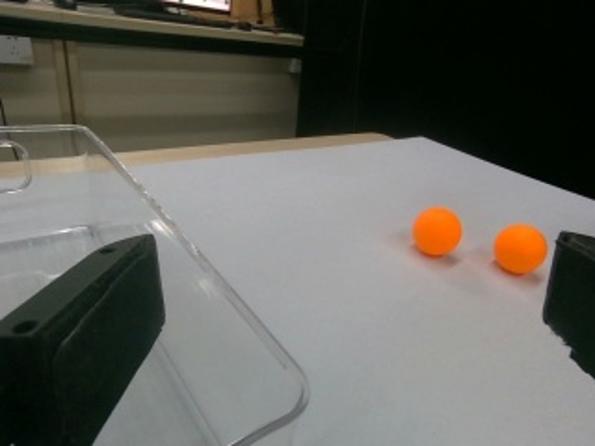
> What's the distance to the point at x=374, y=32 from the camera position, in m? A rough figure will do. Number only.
1.26
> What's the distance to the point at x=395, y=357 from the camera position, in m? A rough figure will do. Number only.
0.23
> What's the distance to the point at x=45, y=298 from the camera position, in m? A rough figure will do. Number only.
0.06
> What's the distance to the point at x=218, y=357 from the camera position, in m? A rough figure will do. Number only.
0.15
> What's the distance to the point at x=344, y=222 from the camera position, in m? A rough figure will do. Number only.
0.37
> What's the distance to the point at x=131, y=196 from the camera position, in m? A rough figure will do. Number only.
0.20
